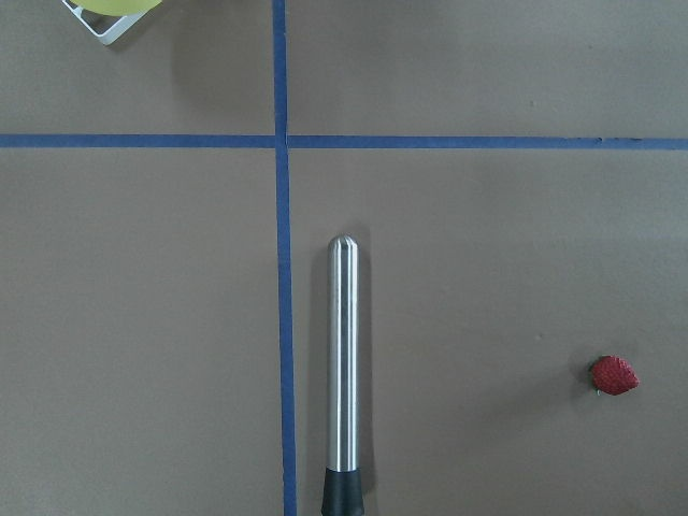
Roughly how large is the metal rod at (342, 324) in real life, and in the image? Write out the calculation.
Actual size ~ 17.3 cm
Edge pixels: (342, 235), (342, 471)
Apparent size = 471 - 235 = 236 px
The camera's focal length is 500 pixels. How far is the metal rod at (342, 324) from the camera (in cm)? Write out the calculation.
Depth = focal length * actual size / apparent size = 500 * 17.3 / 236 = 36.7 cm
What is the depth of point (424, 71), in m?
0.398
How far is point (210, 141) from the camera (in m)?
0.378
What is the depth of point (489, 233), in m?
0.402
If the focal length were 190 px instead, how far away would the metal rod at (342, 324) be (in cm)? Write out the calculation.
Depth = focal length * actual size / apparent size = 190 * 17.3 / 236 = 13.9 cm
